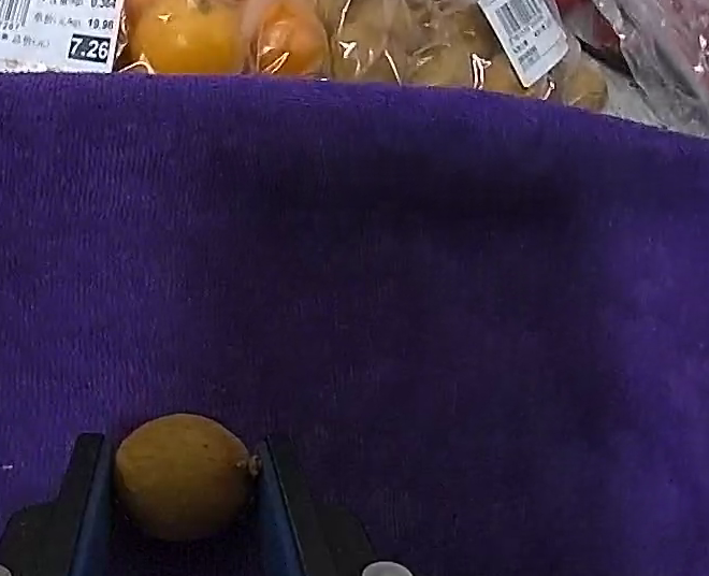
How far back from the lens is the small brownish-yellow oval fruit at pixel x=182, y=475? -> That's 10.5 centimetres.
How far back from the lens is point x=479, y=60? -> That's 19.5 centimetres.
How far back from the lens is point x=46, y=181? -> That's 12.6 centimetres.
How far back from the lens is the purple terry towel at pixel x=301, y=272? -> That's 15.4 centimetres.
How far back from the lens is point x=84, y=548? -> That's 7.9 centimetres.
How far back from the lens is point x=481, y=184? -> That's 17.1 centimetres.
